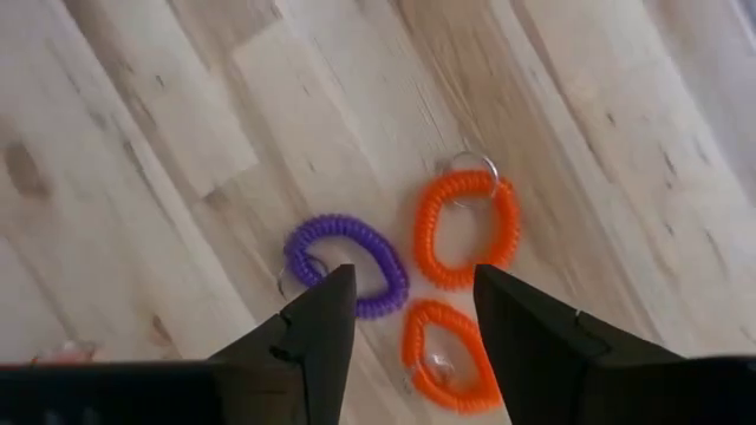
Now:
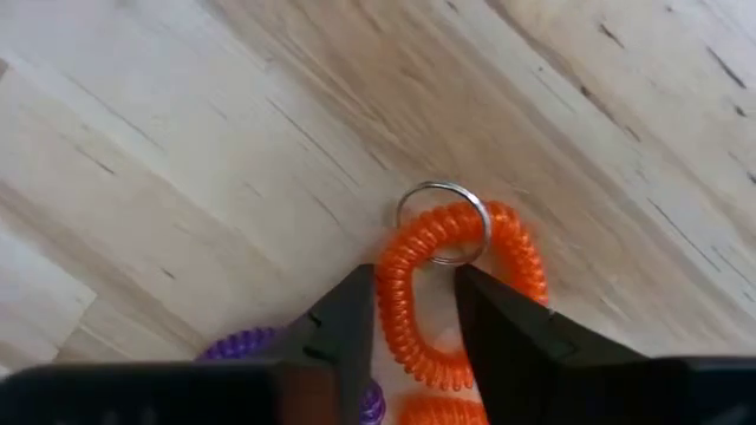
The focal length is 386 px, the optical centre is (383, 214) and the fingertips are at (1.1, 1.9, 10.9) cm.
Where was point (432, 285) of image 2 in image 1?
[450, 217]
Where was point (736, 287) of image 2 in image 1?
[642, 288]
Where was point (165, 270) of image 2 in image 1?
[310, 163]
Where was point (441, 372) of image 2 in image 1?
[446, 279]
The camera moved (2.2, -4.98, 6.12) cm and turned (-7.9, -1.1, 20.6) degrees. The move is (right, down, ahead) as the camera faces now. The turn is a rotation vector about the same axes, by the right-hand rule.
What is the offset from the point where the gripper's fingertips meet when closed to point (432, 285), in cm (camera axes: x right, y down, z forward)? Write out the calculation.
Match in image 1: (450, 217)
Lens distortion: small
Corrected for the turn = (450, 217) rotated by (7.9, 1.1, -20.6) degrees = (446, 139)
Disparity in y = 139 - 285 = -146 px
Pixels from centre = 139 - 214 = -75 px
Depth = (focal length · move down - pixels from centre · move ahead) / disparity = (386 · (-4.98) - (-75) · 6.12) / (-146) = (-1922.28 - (-459)) / (-146) = -1463.28 / (-146) = 10.0 cm
Right of the camera = (x - centre x) · depth / focal length = (432 - 383) · 10.0 / 386 = 1.3 cm
Down from the camera = (y - centre y) · depth / focal length = (285 - 214) · 10.0 / 386 = 1.8 cm
From the fingertips = (right, down, depth) - fingertips = (1.3, 1.8, 10.0) - (1.1, 1.9, 10.9) = (0.2, -0.1, -0.9) cm
Would closing now pinch that exact spot? yes
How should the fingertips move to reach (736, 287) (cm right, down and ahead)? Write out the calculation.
Match in image 1: (642, 288)
Lens distortion: small
Corrected for the turn = (642, 288) rotated by (7.9, 1.1, -20.6) degrees = (653, 138)
Disparity in y = 138 - 287 = -149 px
Pixels from centre = 138 - 214 = -76 px
Depth = (focal length · move down - pixels from centre · move ahead) / disparity = (386 · (-4.98) - (-76) · 6.12) / (-149) = (-1922.28 - (-465.12)) / (-149) = -1457.16 / (-149) = 9.8 cm
Right of the camera = (x - centre x) · depth / focal length = (736 - 383) · 9.8 / 386 = 9.0 cm
Down from the camera = (y - centre y) · depth / focal length = (287 - 214) · 9.8 / 386 = 1.9 cm
From the fingertips = (right, down, depth) - fingertips = (9.0, 1.9, 9.8) - (1.1, 1.9, 10.9) = (7.9, 0.0, -1.1) cm
Would closing now pinch that exact spot? no
